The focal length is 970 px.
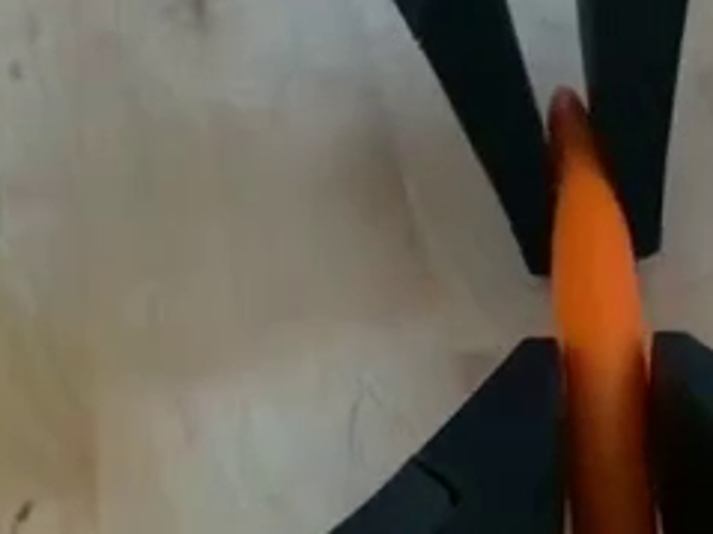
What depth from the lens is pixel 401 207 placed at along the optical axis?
0.138 m

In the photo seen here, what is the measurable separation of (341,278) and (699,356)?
2.09 inches

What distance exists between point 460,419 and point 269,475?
0.141 feet

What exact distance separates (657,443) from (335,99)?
0.077m

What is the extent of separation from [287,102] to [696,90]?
0.063m

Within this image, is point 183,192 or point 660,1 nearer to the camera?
point 660,1

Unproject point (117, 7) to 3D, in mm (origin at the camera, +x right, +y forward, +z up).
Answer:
(-41, 173, 45)

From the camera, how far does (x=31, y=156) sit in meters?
0.157

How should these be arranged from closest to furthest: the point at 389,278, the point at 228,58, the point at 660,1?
the point at 660,1 < the point at 389,278 < the point at 228,58

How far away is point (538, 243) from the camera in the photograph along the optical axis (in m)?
0.121

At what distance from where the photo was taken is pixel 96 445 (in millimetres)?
127

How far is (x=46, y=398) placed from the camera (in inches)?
5.20

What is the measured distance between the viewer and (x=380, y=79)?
0.152m

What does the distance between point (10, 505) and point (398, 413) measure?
0.047m

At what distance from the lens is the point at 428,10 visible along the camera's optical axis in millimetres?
108

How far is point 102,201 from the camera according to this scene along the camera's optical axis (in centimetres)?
14.9

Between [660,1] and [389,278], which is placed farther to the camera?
[389,278]

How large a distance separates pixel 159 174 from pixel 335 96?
2.9 centimetres

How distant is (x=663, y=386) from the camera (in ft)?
0.303

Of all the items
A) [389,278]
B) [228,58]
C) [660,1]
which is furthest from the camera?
[228,58]

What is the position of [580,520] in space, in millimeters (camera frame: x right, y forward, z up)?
(23, 96, -25)

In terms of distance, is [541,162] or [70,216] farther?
[70,216]

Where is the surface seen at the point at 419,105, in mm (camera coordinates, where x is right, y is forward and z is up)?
(10, 148, 25)
